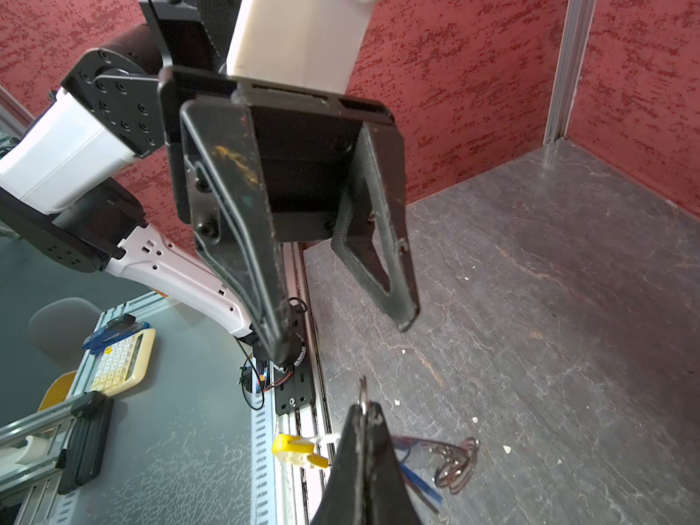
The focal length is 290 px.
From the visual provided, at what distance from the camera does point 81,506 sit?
0.53 metres

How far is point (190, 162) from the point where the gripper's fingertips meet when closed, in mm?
102

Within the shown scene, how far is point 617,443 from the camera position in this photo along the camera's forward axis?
362 mm

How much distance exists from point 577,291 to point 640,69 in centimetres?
40.3

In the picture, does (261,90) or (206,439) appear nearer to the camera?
(261,90)

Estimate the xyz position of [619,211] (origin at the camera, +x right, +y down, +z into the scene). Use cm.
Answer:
(52.0, -9.2, 54.8)

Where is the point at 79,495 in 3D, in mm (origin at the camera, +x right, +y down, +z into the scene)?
(-477, 385, 546)

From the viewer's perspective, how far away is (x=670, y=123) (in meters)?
0.50

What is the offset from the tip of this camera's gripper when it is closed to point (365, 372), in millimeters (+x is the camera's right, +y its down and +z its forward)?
(25, 131, 423)

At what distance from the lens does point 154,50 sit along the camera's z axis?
191 millimetres

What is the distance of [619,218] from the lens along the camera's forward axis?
54.0 centimetres

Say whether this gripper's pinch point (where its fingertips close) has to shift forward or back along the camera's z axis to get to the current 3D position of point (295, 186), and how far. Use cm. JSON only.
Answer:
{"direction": "forward", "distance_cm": 5.1}

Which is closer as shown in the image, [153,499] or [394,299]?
[394,299]

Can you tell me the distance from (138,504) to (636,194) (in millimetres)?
1040

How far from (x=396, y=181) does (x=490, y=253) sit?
527 mm

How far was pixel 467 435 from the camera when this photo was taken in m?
0.42

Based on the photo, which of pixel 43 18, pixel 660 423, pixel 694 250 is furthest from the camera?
pixel 694 250

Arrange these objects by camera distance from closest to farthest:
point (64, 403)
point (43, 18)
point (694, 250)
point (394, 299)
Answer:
1. point (394, 299)
2. point (43, 18)
3. point (694, 250)
4. point (64, 403)

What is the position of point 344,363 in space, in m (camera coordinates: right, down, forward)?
(-0.009, 0.171, 0.539)

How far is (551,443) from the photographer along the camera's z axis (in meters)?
0.38

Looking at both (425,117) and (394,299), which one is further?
(425,117)

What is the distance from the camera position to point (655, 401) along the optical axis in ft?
1.22

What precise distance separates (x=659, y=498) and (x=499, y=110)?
0.69 metres

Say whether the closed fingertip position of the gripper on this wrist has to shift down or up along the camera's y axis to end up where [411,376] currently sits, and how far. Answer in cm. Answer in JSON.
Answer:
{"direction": "down", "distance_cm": 12.7}

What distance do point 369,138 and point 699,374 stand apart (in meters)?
0.55

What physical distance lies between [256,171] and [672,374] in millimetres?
569

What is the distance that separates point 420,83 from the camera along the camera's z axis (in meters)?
0.60
